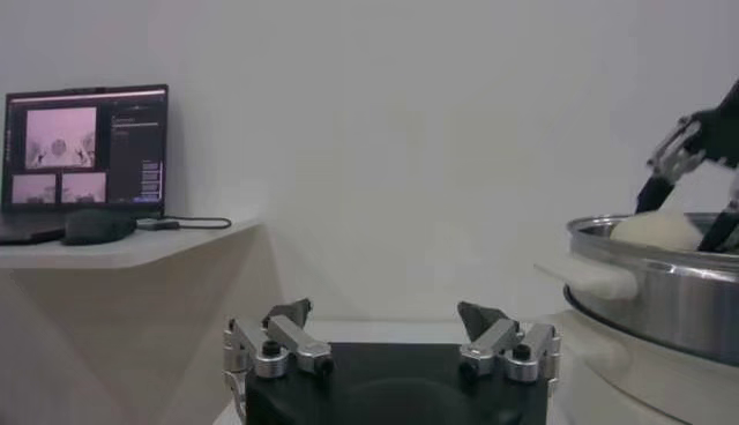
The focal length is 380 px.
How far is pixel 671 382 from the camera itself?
0.275 meters

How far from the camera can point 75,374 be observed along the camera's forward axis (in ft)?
2.692

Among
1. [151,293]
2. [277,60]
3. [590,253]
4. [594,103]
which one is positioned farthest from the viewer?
[151,293]

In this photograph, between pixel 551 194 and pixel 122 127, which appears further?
pixel 122 127

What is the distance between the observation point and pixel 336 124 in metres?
0.705

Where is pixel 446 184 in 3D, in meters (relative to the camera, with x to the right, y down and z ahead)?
(0.135, -0.054, 0.686)

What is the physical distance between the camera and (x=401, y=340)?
24.95 inches

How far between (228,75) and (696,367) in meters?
0.780

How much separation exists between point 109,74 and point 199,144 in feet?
0.795

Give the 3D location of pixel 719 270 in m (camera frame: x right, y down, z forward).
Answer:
(0.229, 0.037, 0.247)

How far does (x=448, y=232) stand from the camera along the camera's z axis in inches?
27.23

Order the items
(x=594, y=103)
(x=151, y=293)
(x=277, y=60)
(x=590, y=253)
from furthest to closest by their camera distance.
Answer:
(x=151, y=293), (x=277, y=60), (x=594, y=103), (x=590, y=253)

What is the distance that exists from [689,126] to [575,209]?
0.343 meters

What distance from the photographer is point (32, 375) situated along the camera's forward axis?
835 millimetres

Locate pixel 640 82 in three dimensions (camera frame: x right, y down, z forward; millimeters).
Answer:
(454, -222, 635)

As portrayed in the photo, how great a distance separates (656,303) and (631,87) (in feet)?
1.684

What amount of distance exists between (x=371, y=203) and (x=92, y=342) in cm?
67.4

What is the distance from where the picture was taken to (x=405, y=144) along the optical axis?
27.21 inches

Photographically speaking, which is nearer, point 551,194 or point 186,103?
point 551,194

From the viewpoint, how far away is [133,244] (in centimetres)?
46.5

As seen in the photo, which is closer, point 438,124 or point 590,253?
point 590,253

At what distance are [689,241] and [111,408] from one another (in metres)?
1.052

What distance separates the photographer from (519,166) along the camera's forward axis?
66.8cm
